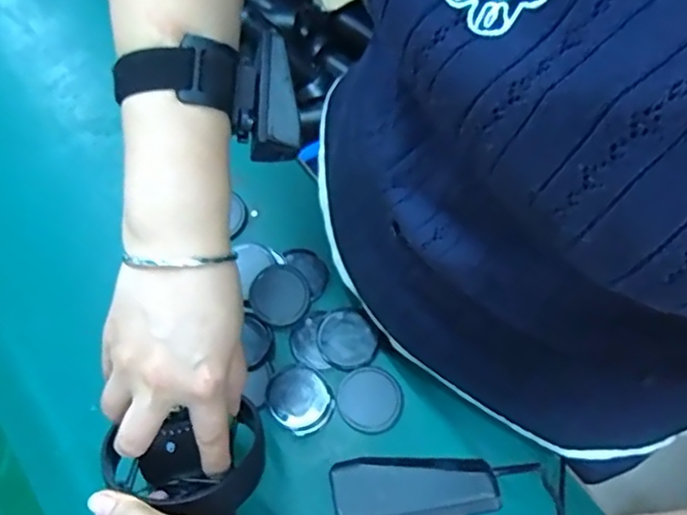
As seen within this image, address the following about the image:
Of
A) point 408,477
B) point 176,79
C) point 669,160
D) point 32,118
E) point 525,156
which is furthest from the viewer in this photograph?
point 32,118

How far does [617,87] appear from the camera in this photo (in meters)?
0.155

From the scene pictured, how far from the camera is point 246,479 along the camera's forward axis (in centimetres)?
36.4

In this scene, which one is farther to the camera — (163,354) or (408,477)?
(163,354)

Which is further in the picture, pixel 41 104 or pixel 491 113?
pixel 41 104

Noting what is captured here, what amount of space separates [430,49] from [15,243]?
1.802 ft

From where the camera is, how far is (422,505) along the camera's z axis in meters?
0.268

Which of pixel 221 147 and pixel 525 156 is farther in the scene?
pixel 221 147

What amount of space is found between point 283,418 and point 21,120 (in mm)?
403

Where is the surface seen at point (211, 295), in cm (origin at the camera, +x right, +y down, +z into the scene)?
(-6.8, 1.9, 31.7)

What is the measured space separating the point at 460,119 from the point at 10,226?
55.4cm

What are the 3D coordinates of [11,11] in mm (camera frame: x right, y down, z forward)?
(-373, -277, 670)

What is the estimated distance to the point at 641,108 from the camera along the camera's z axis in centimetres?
15.1

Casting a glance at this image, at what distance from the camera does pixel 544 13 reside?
176 mm

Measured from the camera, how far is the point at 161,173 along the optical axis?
31.3cm

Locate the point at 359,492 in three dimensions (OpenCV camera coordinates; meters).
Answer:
(0.007, 0.103, 0.274)

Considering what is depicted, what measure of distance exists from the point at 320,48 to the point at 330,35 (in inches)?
1.15

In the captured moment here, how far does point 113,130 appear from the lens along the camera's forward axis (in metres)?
0.606

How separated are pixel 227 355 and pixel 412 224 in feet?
0.381

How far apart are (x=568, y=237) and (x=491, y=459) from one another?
361mm

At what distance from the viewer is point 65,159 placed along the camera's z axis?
61.3cm

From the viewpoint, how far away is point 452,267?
0.956 ft

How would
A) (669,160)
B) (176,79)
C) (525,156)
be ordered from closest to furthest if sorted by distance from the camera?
(669,160), (525,156), (176,79)
